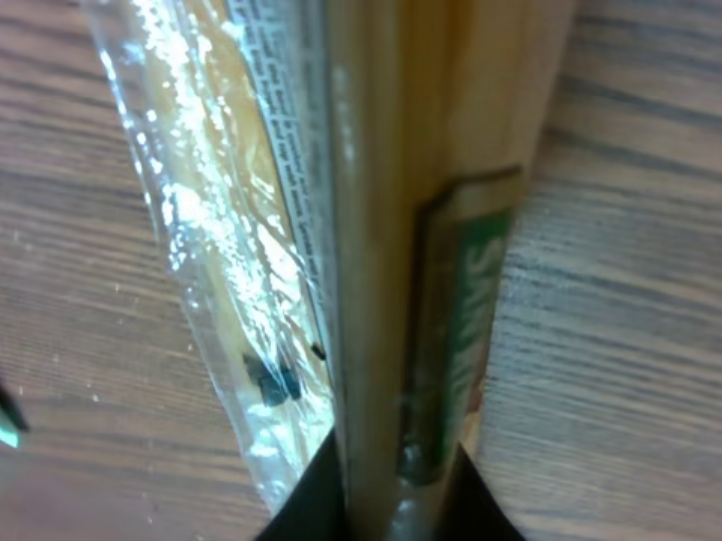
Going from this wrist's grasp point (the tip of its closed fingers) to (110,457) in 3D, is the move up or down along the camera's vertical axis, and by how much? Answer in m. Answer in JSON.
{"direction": "down", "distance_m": 0.040}

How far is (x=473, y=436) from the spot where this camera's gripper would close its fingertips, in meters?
0.057

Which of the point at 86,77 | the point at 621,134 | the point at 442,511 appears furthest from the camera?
the point at 86,77

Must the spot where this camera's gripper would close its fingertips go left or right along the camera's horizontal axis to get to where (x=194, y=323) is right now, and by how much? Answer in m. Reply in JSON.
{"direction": "left", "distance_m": 0.055}

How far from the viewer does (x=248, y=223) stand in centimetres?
11.8

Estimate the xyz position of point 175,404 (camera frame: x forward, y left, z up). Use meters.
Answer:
(0.170, 0.062, -0.046)

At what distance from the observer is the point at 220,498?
200 millimetres

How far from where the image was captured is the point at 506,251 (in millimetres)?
105

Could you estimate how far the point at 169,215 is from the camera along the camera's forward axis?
4.87 inches

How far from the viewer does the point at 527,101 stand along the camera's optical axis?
8.7cm

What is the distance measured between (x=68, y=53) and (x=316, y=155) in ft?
0.186

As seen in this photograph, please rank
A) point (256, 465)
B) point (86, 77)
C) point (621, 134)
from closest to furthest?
point (621, 134), point (86, 77), point (256, 465)

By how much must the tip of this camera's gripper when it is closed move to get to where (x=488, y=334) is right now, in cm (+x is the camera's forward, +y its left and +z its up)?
(2.3, -2.4, 1.9)

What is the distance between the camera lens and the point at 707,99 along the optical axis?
79 millimetres

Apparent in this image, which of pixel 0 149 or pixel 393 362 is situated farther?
pixel 0 149

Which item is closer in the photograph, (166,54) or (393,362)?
(393,362)

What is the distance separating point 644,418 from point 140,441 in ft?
0.566

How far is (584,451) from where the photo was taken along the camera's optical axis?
0.135 meters

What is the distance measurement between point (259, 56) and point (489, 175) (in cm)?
5.0

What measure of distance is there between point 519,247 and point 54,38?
0.351 ft

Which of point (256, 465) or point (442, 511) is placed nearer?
point (442, 511)

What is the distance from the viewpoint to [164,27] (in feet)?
0.320

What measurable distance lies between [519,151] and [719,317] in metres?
0.060

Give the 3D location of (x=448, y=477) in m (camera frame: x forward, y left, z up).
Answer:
(0.068, -0.013, -0.029)

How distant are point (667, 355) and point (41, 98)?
0.156 m

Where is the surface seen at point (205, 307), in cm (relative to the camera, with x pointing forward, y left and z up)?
(13.9, 4.3, -1.0)

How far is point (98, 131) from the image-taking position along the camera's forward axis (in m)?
0.115
